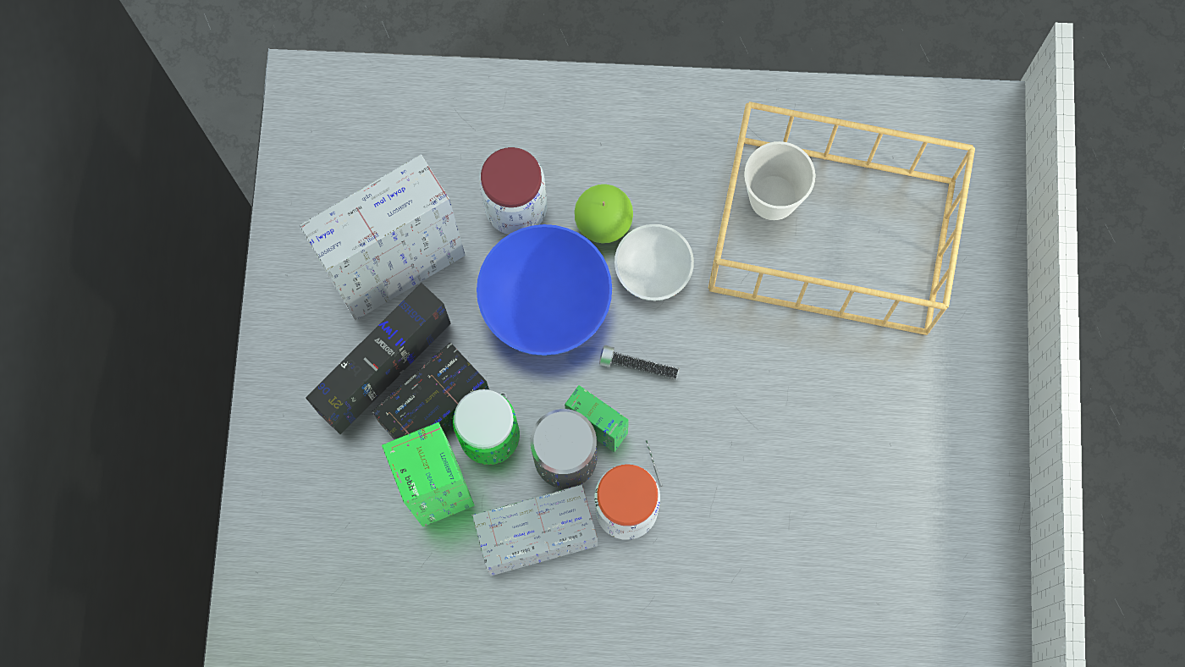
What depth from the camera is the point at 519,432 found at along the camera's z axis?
198.5 cm

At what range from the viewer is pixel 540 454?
1.885 m

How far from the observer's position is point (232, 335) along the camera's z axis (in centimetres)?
269.7

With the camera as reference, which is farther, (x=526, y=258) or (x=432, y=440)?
(x=526, y=258)

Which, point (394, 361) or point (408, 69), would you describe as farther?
point (408, 69)

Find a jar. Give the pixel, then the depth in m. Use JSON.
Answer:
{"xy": [486, 427], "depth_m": 1.897}

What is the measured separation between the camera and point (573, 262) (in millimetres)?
2034

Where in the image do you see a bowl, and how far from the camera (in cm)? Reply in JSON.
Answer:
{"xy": [544, 289], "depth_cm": 204.1}

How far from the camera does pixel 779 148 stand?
2012 millimetres

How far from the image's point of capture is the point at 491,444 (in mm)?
1893

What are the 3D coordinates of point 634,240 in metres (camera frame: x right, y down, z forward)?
(0.050, -0.112, 2.043)

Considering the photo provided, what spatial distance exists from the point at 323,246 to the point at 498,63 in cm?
40.9

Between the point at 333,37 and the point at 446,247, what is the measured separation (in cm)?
106.9

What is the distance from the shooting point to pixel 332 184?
6.829 feet

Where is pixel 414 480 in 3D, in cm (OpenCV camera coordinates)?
(-18.9, 15.6, 179.8)

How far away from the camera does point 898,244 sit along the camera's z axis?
205.6 cm

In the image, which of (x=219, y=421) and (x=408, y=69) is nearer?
(x=408, y=69)

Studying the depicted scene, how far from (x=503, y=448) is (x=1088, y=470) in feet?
3.998

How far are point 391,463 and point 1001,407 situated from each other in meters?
0.727
